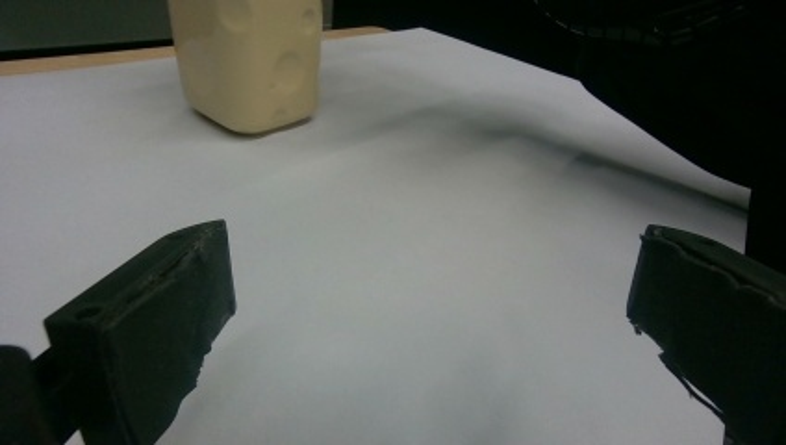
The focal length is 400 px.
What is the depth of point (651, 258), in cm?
8.4
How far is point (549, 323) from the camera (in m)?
0.20
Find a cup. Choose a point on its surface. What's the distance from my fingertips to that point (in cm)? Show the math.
Where the fingertips would meet: at (427, 249), depth ≈ 11.4 cm
Cup: at (251, 63), depth ≈ 26.0 cm
Forward = object depth - fingertip depth = 26.0 - 11.4 = 14.6 cm
Right of the fingertips ≈ -10.2 cm
Down from the fingertips ≈ -11.0 cm
Straight-line distance = sqrt(forward^2 + right^2 + down^2) = sqrt(14.6^2 + (-10.2)^2 + (-11.0)^2) = 20.9 cm
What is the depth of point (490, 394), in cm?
16.2
